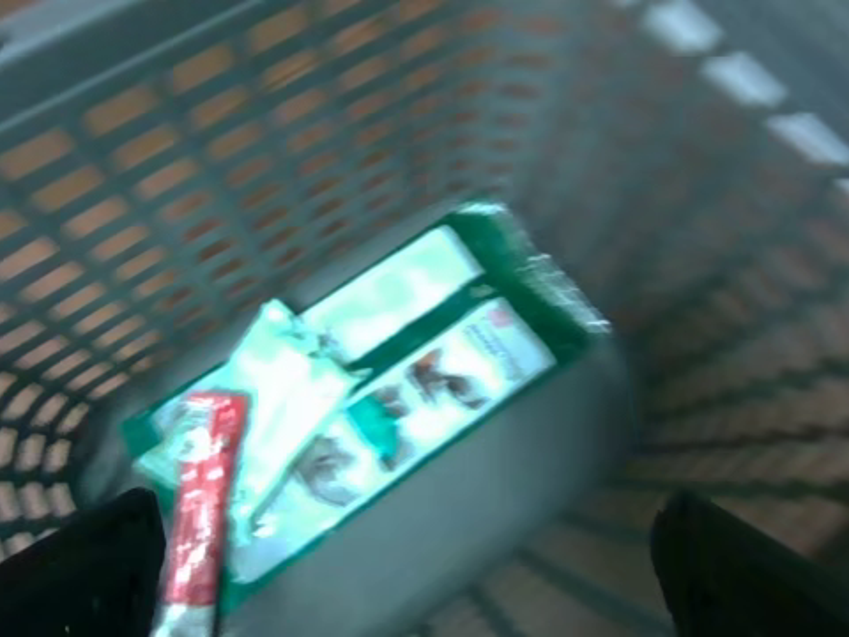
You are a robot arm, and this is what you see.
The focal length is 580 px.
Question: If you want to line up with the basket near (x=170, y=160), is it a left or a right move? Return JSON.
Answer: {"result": "left"}

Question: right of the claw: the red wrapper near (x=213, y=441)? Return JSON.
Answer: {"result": false}

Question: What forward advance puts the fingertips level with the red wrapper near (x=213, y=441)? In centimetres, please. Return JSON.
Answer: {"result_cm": 20.6}

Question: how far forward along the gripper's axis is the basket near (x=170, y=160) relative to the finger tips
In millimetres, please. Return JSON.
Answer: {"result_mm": 208}

